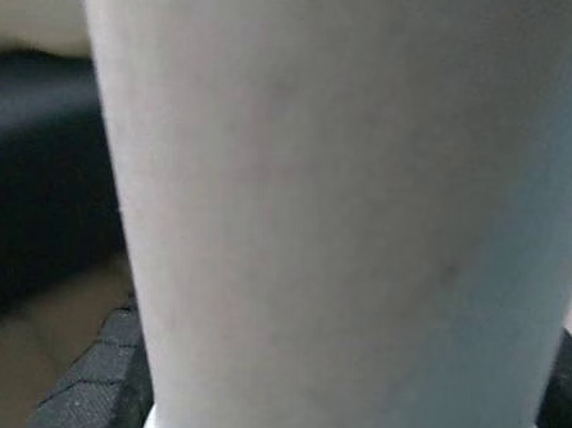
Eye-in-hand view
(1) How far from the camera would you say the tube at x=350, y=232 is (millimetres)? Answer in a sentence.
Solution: The distance from the camera to the tube at x=350, y=232 is 43 millimetres.
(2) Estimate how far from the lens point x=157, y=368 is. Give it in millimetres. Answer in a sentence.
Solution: The camera sees point x=157, y=368 at a depth of 54 millimetres.
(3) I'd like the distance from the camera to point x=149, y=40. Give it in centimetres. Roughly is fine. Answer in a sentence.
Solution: Point x=149, y=40 sits 4 centimetres from the camera.
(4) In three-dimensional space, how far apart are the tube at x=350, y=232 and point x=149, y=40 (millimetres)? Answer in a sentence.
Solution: Taking depth into account, the tube at x=350, y=232 and point x=149, y=40 are 22 millimetres apart.
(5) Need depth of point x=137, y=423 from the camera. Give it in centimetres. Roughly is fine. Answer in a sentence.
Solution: In camera coordinates, point x=137, y=423 has a depth of 7 centimetres.
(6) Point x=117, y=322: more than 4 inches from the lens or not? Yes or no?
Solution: No
